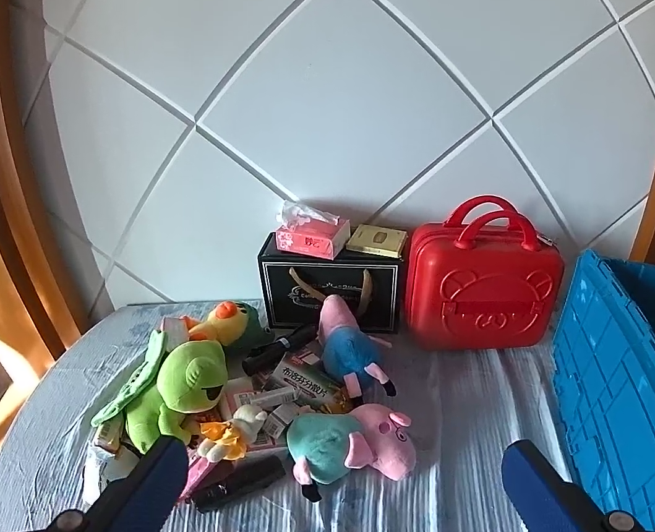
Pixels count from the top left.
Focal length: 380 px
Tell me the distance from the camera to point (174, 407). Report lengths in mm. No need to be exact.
Looks like 485 millimetres.
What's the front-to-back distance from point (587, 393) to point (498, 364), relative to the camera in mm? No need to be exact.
I'd say 272 millimetres.
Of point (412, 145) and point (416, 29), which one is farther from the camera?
Point (412, 145) sits farther back.
